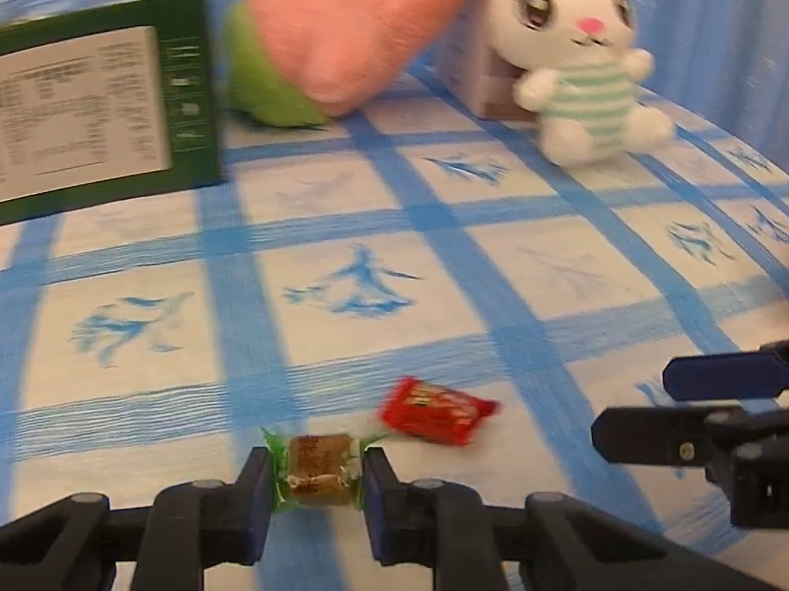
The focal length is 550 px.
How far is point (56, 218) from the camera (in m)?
0.32
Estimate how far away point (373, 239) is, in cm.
29.9
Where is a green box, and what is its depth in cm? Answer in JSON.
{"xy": [62, 101], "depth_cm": 28.0}
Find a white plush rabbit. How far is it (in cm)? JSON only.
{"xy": [558, 18], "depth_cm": 31.3}
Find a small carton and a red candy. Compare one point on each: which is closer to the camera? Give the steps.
Small carton: at (472, 71), depth ≈ 43.2 cm
Red candy: at (423, 411), depth ≈ 20.2 cm
Comparison: 20.2 < 43.2
Closer: red candy
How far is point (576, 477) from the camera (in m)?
0.19
